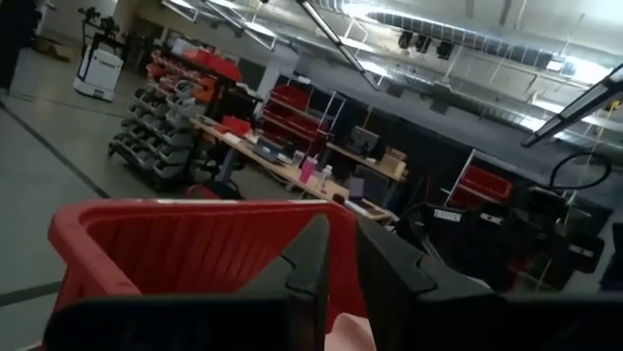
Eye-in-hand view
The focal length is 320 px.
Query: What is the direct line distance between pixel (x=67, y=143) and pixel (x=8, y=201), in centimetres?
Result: 131
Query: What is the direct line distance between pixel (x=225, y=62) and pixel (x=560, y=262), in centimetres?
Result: 290
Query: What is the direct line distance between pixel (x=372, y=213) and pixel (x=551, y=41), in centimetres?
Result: 270
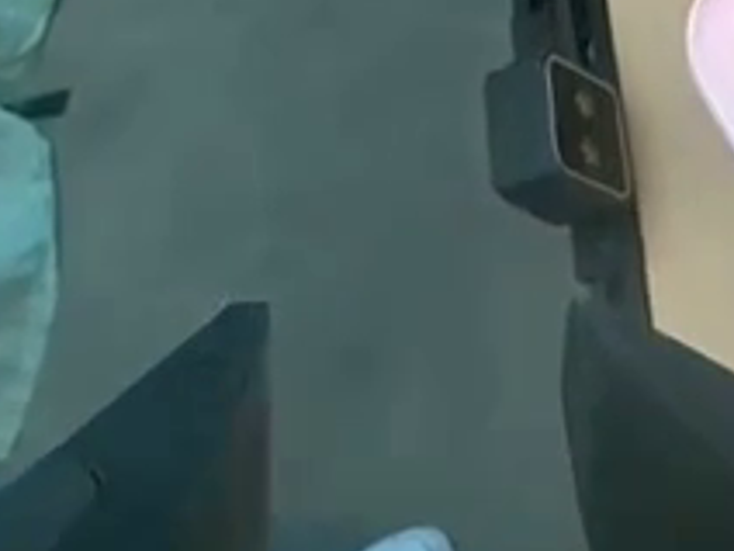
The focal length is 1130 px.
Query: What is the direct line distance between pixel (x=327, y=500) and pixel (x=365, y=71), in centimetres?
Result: 61
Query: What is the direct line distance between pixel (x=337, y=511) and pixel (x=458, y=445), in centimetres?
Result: 20
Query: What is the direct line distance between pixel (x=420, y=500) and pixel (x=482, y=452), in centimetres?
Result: 10
